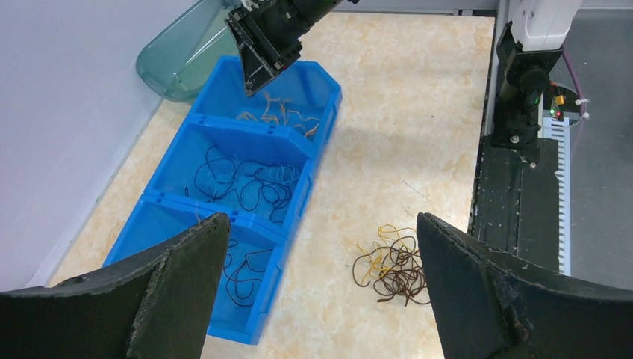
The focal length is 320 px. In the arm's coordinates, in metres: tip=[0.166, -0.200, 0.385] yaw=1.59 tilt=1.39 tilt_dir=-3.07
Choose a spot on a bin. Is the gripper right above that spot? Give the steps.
Bin: pixel (254, 123)
Spot straight below the gripper: (386, 315)
Offset right in the image ≈ -0.177 m
Offset up in the image ≈ 0.283 m
Image right, in the arm's axes = (cos(yaw), sin(yaw)) = (cos(1.59), sin(1.59)) = (-0.019, 1.000)
Image up, in the arm's axes = (-sin(yaw), cos(yaw)) = (-1.000, -0.019)
Move = offset right × image right + offset up × image up = -0.177 × (-0.019, 1.000) + 0.283 × (-1.000, -0.019) = (-0.280, -0.182) m
New position = tip + move = (0.166, -0.200) + (-0.280, -0.182) = (-0.114, -0.382) m
Distance to move = √((-0.280)² + (-0.182)²) = 0.334 m
Lined up (within 0.02 m)? 0.334 ≥ 0.02, so no
